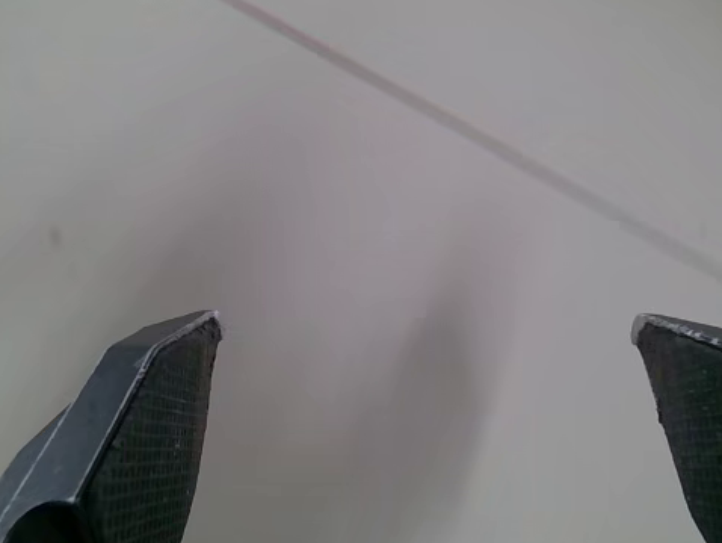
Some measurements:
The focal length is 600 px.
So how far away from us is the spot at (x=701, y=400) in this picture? approximately 8.2 cm
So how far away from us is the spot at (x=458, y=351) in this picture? approximately 15.8 cm
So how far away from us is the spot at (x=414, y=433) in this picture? approximately 14.2 cm
